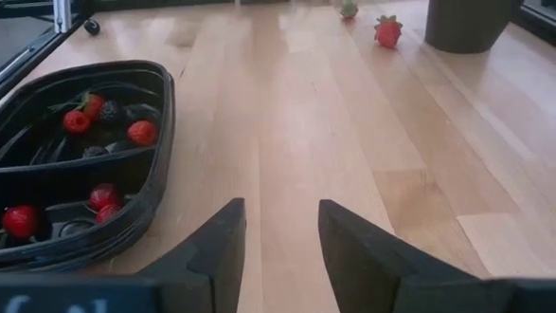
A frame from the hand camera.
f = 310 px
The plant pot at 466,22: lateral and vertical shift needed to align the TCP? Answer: 24.4 cm right, 9.4 cm up
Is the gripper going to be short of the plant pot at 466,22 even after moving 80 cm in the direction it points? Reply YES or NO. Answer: NO
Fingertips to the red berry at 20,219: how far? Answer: 20.1 cm
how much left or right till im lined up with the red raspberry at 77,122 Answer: 18.8 cm left
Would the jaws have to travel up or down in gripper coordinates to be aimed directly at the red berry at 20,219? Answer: down
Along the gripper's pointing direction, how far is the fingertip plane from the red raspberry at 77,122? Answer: 20.8 cm
